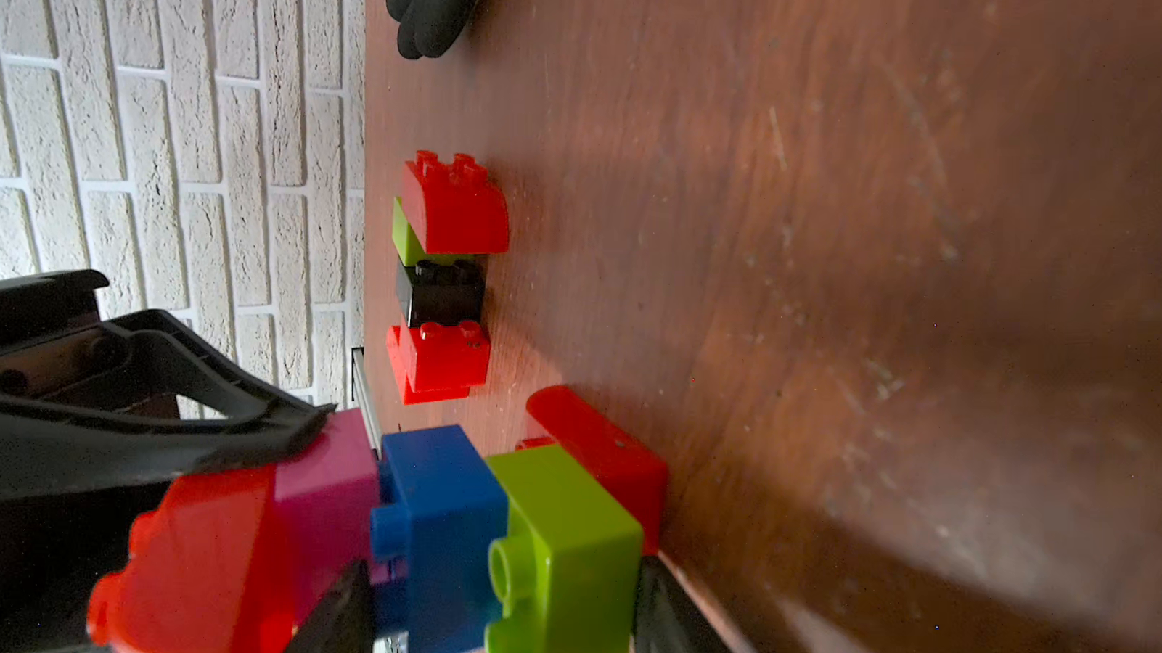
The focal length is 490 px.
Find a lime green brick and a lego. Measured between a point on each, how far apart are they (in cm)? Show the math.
Lime green brick: at (564, 565), depth ≈ 8.2 cm
Lego: at (443, 514), depth ≈ 9.1 cm
Gap across the image ≈ 2.2 cm
Depth gap = 9.1 - 8.2 = 0.9 cm
Distance = √(gap across the image² + depth gap²) = √(2.2² + 0.9²) = 2.4 cm
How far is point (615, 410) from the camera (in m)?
0.121
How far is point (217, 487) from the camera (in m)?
0.103
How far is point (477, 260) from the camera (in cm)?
21.1
